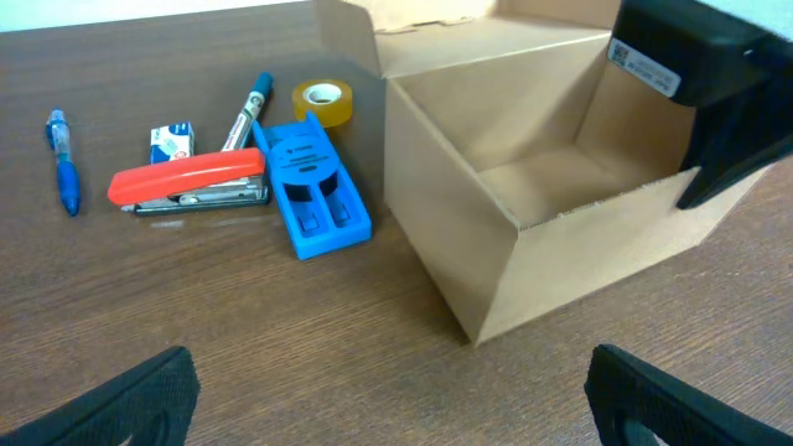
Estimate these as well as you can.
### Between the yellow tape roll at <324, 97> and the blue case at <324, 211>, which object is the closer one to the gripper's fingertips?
blue case

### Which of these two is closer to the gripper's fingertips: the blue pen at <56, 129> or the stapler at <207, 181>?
stapler

